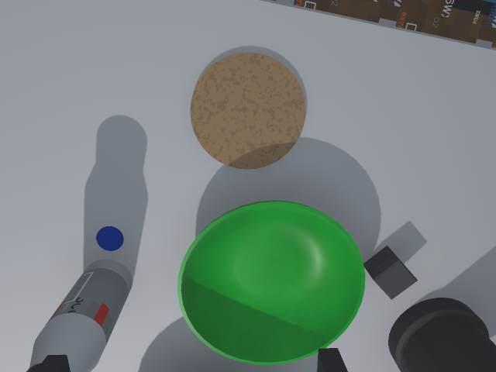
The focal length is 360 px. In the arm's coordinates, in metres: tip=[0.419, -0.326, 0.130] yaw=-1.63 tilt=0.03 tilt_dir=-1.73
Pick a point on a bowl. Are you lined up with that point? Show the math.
Bowl: pixel (271, 283)
Where the gripper would land: (213, 203)
Offset right in the image ≈ 0.048 m
Offset up in the image ≈ -0.076 m
Image right, in the arm's axes = (cos(yaw), sin(yaw)) = (cos(-1.63), sin(-1.63)) = (-0.059, -0.998)
Image up, in the arm's axes = (-sin(yaw), cos(yaw)) = (0.998, -0.059)
Move = offset right × image right + offset up × image up = 0.048 × (-0.059, -0.998) + (-0.076) × (0.998, -0.059) = (-0.079, -0.043) m
Target = tip + move = (0.419, -0.326) + (-0.079, -0.043) = (0.340, -0.369) m
Distance to move = √((-0.079)² + (-0.043)²) = 0.090 m
Lined up (within 0.02 m)? 0.090 ≥ 0.02, so no
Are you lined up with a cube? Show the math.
Cube: pixel (389, 272)
Where the gripper would land: (213, 203)
Offset right in the image ≈ 0.145 m
Offset up in the image ≈ -0.057 m
Image right, in the arm's axes = (cos(yaw), sin(yaw)) = (cos(-1.63), sin(-1.63)) = (-0.059, -0.998)
Image up, in the arm's axes = (-sin(yaw), cos(yaw)) = (0.998, -0.059)
Move = offset right × image right + offset up × image up = 0.145 × (-0.059, -0.998) + (-0.057) × (0.998, -0.059) = (-0.065, -0.141) m
Target = tip + move = (0.419, -0.326) + (-0.065, -0.141) = (0.354, -0.467) m
Distance to move = √((-0.065)² + (-0.141)²) = 0.155 m
Lined up (within 0.02 m)? 0.155 ≥ 0.02, so no
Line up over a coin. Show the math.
Coin: pixel (110, 238)
Where the gripper would land: (213, 203)
Offset right in the image ≈ -0.090 m
Offset up in the image ≈ -0.027 m
Image right, in the arm's axes = (cos(yaw), sin(yaw)) = (cos(-1.63), sin(-1.63)) = (-0.059, -0.998)
Image up, in the arm's axes = (-sin(yaw), cos(yaw)) = (0.998, -0.059)
Move = offset right × image right + offset up × image up = -0.090 × (-0.059, -0.998) + (-0.027) × (0.998, -0.059) = (-0.022, 0.091) m
Target = tip + move = (0.419, -0.326) + (-0.022, 0.091) = (0.397, -0.235) m
Distance to move = √((-0.022)² + 0.091²) = 0.094 m
Lined up before moving (within 0.02 m)? 0.094 ≥ 0.02, so no
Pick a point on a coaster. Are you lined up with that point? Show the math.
Coaster: pixel (247, 110)
Where the gripper would land: (213, 203)
Offset right in the image ≈ 0.030 m
Offset up in the image ≈ 0.077 m
Image right, in the arm's axes = (cos(yaw), sin(yaw)) = (cos(-1.63), sin(-1.63)) = (-0.059, -0.998)
Image up, in the arm's axes = (-sin(yaw), cos(yaw)) = (0.998, -0.059)
Move = offset right × image right + offset up × image up = 0.030 × (-0.059, -0.998) + 0.077 × (0.998, -0.059) = (0.075, -0.034) m
Target = tip + move = (0.419, -0.326) + (0.075, -0.034) = (0.494, -0.360) m
Distance to move = √(0.075² + (-0.034)²) = 0.082 m
Lined up (within 0.02 m)? 0.082 ≥ 0.02, so no
